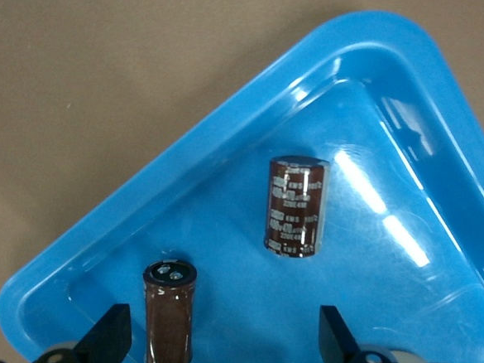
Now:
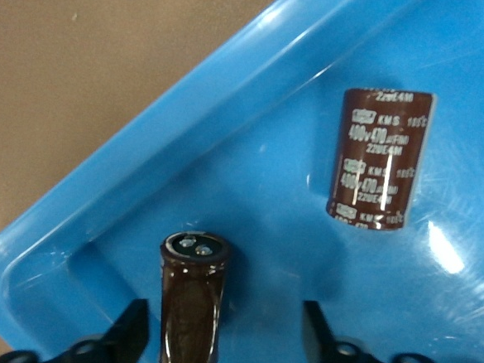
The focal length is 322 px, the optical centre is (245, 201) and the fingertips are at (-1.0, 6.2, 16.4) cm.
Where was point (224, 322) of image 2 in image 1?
[194, 328]
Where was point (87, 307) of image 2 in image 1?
[83, 322]
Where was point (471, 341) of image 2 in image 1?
[389, 329]
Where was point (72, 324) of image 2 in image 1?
[73, 337]
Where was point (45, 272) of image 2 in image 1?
[51, 297]
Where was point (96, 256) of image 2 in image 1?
[90, 282]
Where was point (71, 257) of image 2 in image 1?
[70, 284]
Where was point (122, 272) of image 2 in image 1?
[112, 293]
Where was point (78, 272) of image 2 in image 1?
[75, 295]
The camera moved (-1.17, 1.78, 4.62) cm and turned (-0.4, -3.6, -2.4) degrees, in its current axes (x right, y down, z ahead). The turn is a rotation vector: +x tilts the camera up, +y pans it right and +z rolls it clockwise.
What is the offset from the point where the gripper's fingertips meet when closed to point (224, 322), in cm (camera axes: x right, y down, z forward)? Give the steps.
Same point in image 1: (194, 328)
Lens distortion: small
With the camera's turn undone = (194, 328) rotated by (0.4, 3.6, 2.4) degrees = (210, 323)
Parallax in x = 210 - 224 = -14 px
Pixels from centre = 210 - 245 = -35 px
Depth = (focal length * move right - pixels from centre * move ahead) / parallax = (322 * (-1.17) - (-35) * 4.62) / (-14) = (-376.74 - (-161.7)) / (-14) = -215.04 / (-14) = 15.4 cm
Right of the camera = (x - centre x) * depth / focal length = (224 - 245) * 15.4 / 322 = -1.0 cm
Down from the camera = (y - centre y) * depth / focal length = (322 - 201) * 15.4 / 322 = 5.8 cm
From the fingertips = (right, down, depth) - fingertips = (-1.0, 5.8, 15.4) - (-1.0, 6.2, 16.4) = (0.0, -0.4, -1.0) cm
If I closed now, would that point be between the fingertips? yes
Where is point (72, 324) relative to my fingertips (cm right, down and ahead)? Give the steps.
Same point in image 1: (73, 337)
Lens distortion: small
With the camera's turn undone = (73, 337) rotated by (0.4, 3.6, 2.4) degrees = (93, 324)
Parallax in x = 93 - 72 = 21 px
Pixels from centre = 93 - 245 = -152 px
Depth = (focal length * move right - pixels from centre * move ahead) / parallax = (322 * (-1.17) - (-152) * 4.62) / 21 = (-376.74 - (-702.24)) / 21 = 325.5 / 21 = 15.5 cm
Right of the camera = (x - centre x) * depth / focal length = (72 - 245) * 15.5 / 322 = -8.3 cm
Down from the camera = (y - centre y) * depth / focal length = (324 - 201) * 15.5 / 322 = 5.9 cm
From the fingertips = (right, down, depth) - fingertips = (-8.3, 5.9, 15.5) - (-1.0, 6.2, 16.4) = (-7.3, -0.3, -0.9) cm
If I closed now, would that point be between the fingertips? no
